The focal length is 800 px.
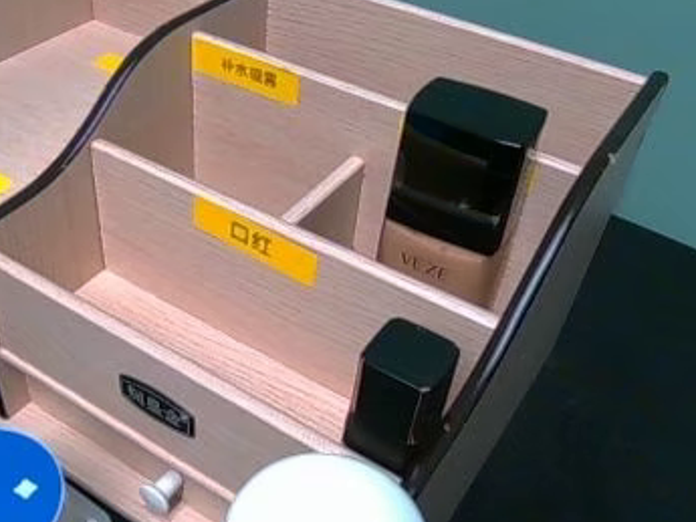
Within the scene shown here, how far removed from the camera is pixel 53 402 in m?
0.293

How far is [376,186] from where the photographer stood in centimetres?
30.5

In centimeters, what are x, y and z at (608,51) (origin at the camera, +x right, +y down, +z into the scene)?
(13.5, -10.9, 44.2)

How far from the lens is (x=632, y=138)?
0.268m

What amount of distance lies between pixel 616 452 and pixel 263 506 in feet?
0.808

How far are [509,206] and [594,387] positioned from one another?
0.496 feet

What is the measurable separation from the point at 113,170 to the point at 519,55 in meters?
0.155

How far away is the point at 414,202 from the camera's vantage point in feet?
0.831

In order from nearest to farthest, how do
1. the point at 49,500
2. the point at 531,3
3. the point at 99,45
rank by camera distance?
the point at 49,500, the point at 99,45, the point at 531,3

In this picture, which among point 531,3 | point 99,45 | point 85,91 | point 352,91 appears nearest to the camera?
point 352,91

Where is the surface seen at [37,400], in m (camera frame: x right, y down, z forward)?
(-0.124, 0.055, 0.303)

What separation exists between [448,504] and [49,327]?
0.149 m

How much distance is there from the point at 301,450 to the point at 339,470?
82mm

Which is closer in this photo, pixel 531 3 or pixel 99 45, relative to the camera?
pixel 99 45

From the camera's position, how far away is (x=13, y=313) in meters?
0.261

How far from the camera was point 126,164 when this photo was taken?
27.7 centimetres

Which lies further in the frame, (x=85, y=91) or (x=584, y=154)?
(x=85, y=91)

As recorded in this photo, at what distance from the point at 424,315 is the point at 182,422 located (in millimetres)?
80

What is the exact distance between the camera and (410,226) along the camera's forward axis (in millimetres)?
259

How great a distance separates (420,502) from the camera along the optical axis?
0.201 metres

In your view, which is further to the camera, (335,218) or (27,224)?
(335,218)

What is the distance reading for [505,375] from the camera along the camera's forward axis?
253 mm

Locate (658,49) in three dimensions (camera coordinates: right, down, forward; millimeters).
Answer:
(156, -106, 428)
